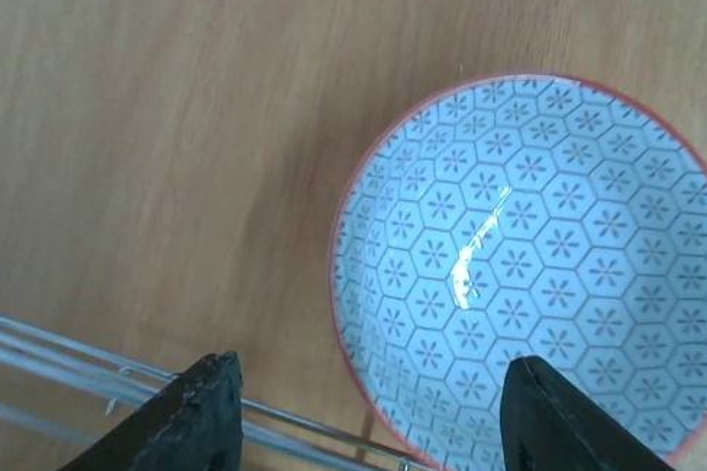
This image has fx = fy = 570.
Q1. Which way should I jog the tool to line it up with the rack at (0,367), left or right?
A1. left

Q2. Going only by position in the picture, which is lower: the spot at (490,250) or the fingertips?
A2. the fingertips

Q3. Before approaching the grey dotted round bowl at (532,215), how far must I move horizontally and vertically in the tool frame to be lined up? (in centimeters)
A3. right 5.6 centimeters, then down 2.6 centimeters

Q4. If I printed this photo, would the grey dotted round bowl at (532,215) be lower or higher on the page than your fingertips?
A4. higher

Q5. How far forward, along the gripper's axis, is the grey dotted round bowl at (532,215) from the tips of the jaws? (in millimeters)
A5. around 107 millimeters

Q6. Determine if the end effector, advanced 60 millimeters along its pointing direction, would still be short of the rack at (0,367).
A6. yes

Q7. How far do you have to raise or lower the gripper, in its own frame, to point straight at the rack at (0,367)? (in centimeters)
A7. down 10.3 centimeters

